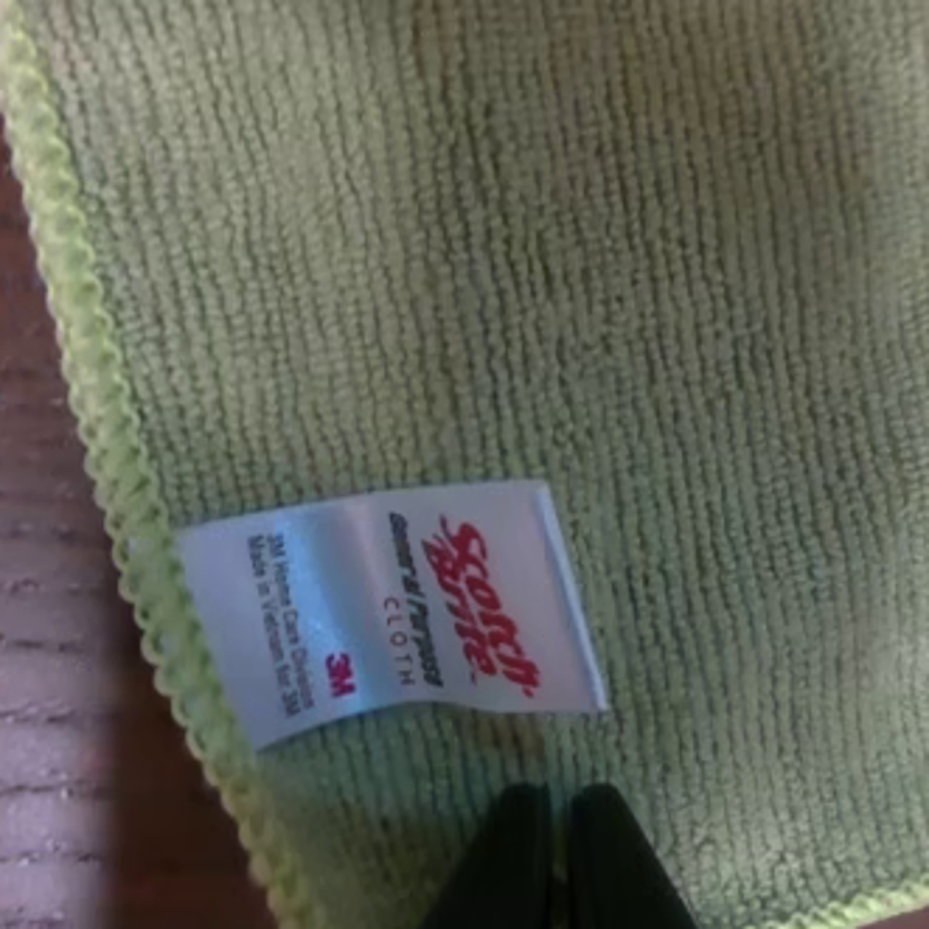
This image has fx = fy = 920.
Horizontally in the image, is the small white tag on the left or the right of the green cloth at pixel (x=921, y=293)? Answer in JSON.
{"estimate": "left"}

The green cloth at pixel (x=921, y=293) remains still. In the picture, must the small white tag travel down or up to get to it? Answer in JSON.
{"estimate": "up"}

From what you can see, is the small white tag narrow enough to fit between fingers opened to 50 millimeters? Answer in JSON.
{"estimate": true}

